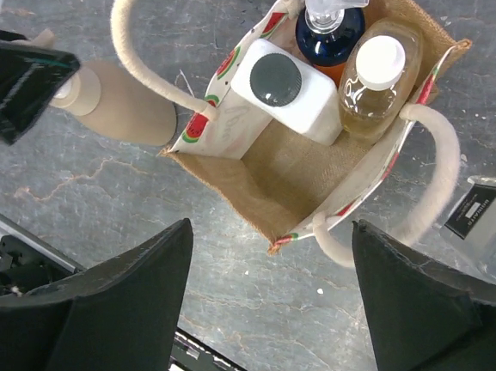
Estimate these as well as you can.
How far is it, along the gripper's heading, from the fingertips to the dark blue pump-top bottle in centimetres? A rough figure will do.
16 centimetres

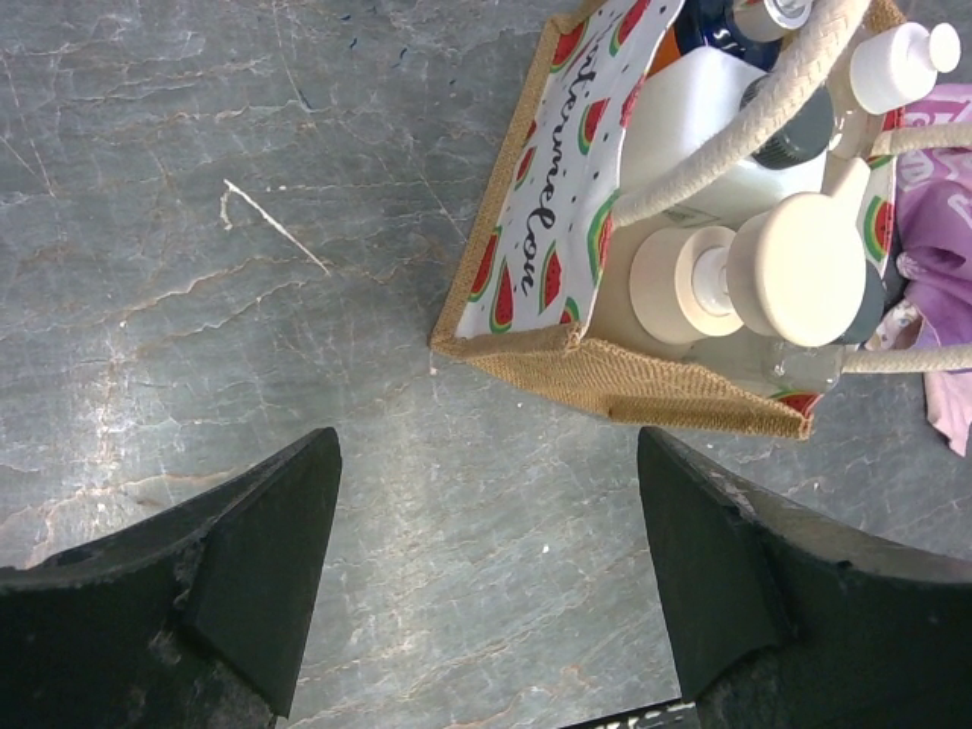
How far is it, along the gripper's heading, from the fingertips to the canvas bag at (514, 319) in centimetres? A rough figure will do.
12 centimetres

